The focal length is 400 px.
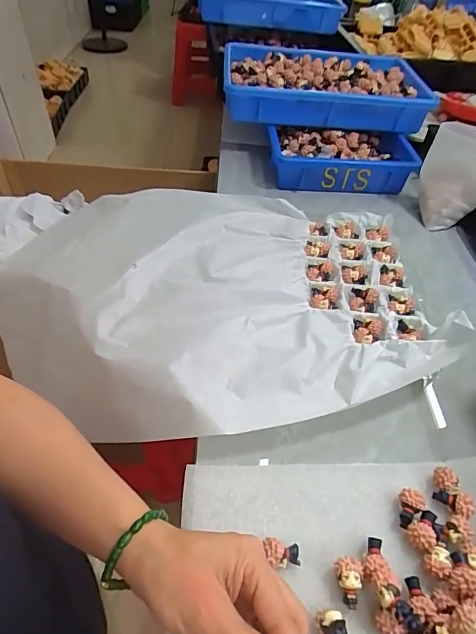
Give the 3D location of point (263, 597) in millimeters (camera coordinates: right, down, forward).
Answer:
(14, 157, 224)

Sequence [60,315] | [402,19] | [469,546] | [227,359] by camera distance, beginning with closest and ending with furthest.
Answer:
[469,546] < [227,359] < [60,315] < [402,19]

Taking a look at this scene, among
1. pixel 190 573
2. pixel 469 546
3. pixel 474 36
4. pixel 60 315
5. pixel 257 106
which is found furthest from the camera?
pixel 474 36

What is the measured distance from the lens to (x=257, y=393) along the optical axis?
0.384 metres

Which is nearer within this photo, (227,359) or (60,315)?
(227,359)

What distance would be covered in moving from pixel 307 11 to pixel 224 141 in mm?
554

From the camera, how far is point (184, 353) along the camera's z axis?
0.396 meters

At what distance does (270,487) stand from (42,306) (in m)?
0.330

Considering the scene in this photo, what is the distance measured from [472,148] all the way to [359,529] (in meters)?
0.552

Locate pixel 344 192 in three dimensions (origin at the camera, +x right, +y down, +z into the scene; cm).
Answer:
(19.0, -22.2, 71.3)

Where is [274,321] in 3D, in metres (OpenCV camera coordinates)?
(0.040, 0.005, 0.441)

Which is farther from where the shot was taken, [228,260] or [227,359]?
[228,260]

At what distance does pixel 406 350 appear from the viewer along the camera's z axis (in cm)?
42.5

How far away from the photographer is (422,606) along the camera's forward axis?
281 mm

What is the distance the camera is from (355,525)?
33.3cm

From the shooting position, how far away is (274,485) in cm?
34.8

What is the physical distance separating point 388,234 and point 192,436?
412 mm

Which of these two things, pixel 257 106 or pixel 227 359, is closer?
pixel 227 359

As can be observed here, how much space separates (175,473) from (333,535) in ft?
0.473

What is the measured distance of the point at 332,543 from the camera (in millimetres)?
320

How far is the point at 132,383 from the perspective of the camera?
0.368 meters

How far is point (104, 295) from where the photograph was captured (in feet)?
1.486

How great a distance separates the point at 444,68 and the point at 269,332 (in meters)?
1.051
